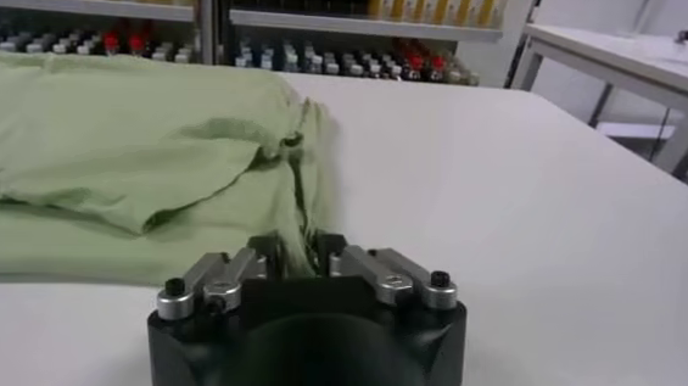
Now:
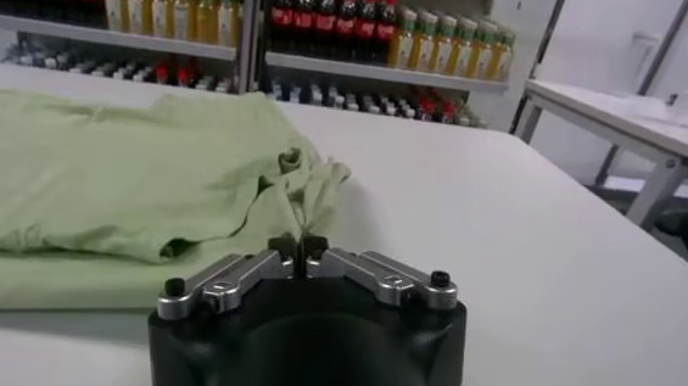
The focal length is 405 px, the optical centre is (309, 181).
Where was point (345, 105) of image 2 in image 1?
[323, 65]
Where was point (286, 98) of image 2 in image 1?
[257, 62]
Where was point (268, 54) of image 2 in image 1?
[232, 12]
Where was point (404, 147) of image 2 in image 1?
[410, 123]
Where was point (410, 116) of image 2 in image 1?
[397, 74]
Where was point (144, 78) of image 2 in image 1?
[91, 50]
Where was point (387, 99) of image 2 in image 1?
[370, 55]
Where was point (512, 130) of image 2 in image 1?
[508, 83]
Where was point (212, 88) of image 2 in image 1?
[172, 56]
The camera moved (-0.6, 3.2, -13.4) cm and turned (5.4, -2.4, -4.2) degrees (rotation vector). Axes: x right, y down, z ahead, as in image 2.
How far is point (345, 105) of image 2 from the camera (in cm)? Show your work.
Same point in image 1: (323, 65)
Lens distortion: small
Without the rotation = (323, 65) rotated by (-5.4, 2.4, 4.2) degrees = (346, 107)
Parallax in y = 107 - 105 = 2 px, too small to triangulate
Depth by eye ≈ 151.7 cm
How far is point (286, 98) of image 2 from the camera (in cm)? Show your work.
Same point in image 1: (257, 62)
Lens distortion: small
Without the rotation = (257, 62) rotated by (-5.4, 2.4, 4.2) degrees = (282, 100)
Parallax in x = 282 - 286 = -4 px, too small to triangulate
Depth by eye ≈ 153.2 cm
